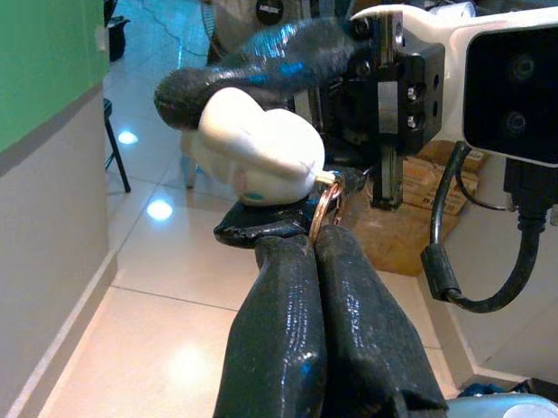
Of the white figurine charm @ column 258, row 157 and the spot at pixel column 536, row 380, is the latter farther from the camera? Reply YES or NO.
YES
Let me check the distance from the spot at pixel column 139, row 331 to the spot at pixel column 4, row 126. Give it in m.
0.633 metres
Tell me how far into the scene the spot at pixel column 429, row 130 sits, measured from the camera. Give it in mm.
141 millimetres
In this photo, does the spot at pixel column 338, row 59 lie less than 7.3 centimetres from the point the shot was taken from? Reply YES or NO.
NO
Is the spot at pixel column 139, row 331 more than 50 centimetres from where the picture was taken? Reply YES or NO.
YES
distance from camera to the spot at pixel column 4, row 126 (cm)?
48.2 centimetres
